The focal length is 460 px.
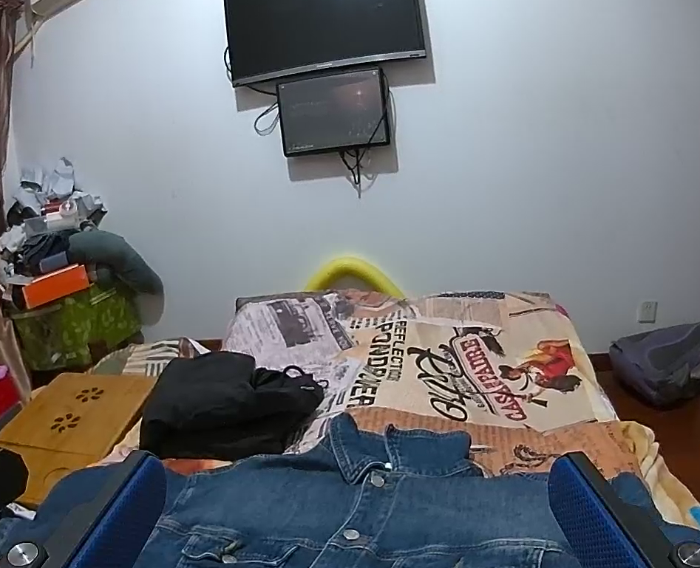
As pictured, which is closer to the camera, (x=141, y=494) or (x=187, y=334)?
(x=141, y=494)

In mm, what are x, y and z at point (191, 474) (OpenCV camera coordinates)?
(-223, 261, 568)

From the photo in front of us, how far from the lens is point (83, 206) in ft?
6.010

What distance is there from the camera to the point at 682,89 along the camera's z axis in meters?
1.342

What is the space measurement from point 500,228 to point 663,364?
31.68 inches

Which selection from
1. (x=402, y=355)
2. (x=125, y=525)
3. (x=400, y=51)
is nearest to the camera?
(x=125, y=525)

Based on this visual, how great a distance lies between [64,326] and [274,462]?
1428 mm

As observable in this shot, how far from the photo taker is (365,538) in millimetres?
401

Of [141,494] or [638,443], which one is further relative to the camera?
[638,443]

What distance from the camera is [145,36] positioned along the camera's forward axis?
5.372 ft

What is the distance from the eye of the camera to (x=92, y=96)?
68.81 inches

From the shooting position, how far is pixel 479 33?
145.0cm

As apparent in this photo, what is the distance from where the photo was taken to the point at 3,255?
5.510 ft

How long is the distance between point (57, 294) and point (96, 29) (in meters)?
1.245

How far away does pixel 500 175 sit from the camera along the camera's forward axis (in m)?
1.595

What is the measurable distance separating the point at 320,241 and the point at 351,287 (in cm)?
21.7

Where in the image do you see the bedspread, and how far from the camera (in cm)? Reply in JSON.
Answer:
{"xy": [464, 359], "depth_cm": 85.9}

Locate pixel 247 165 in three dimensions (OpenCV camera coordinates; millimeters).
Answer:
(-402, -473, 1743)
